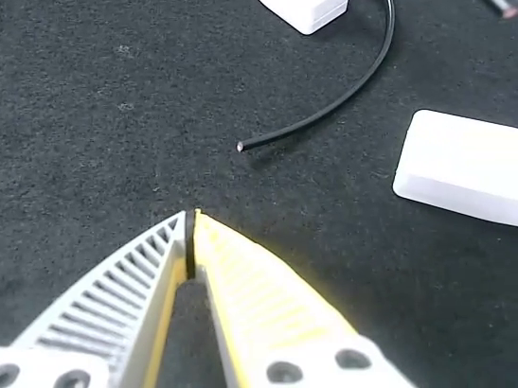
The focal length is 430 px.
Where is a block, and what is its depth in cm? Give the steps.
Position in the image: (464, 166)
Edges: (457, 212), (477, 120)
Apparent span = sqrt((477 - 457)^2 + (212 - 120)^2) = 94 px
True span: about 3.2 cm
Distance = focal length * true span / apparent span = 430 * 3.2 / 94 = 14.6 cm
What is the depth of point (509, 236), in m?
0.15
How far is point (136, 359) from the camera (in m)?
0.08
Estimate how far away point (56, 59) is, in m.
0.21
